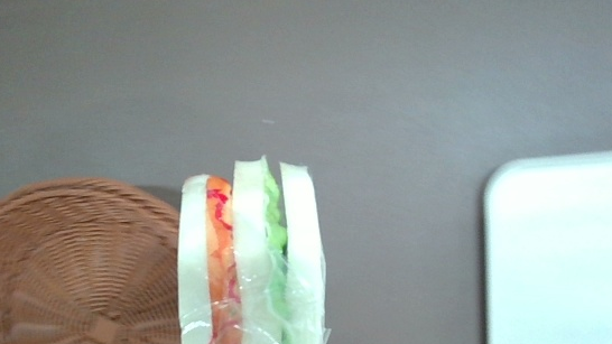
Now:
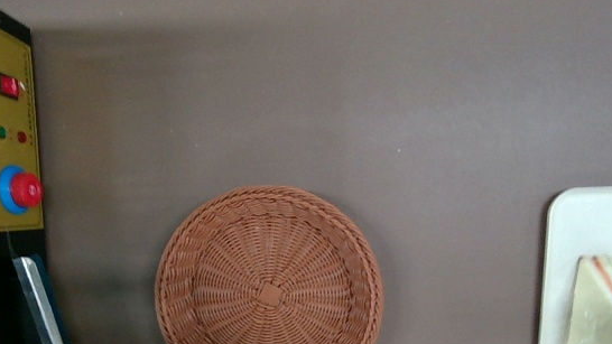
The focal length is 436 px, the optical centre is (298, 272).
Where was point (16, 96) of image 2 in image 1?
out of view
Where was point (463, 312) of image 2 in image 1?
[378, 343]
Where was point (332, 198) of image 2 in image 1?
hidden
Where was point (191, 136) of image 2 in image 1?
out of view
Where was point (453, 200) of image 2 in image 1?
[349, 186]
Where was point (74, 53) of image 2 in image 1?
out of view
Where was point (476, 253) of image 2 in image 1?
[389, 260]
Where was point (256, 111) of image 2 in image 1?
[70, 81]
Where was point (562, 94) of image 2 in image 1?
[490, 26]
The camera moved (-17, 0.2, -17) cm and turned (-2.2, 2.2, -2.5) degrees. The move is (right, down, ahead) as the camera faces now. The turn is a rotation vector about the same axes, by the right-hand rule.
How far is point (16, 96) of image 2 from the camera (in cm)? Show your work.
In image 1: out of view, so can't triangulate
Estimated depth ~ 52.5 cm
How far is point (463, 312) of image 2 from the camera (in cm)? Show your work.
In image 1: (378, 343)
Lens distortion: small
With the camera's turn undone = (378, 343) rotated by (2.2, -2.2, 2.5) degrees = (358, 329)
Parallax in x = 358 - 463 = -105 px
Pixels from centre = 358 - 298 = 60 px
Depth = (focal length * move right - pixels from centre * move ahead) / parallax = (436 * (-17) - 60 * (-17)) / (-105) = (-7412 - (-1020)) / (-105) = -6392 / (-105) = 60.9 cm
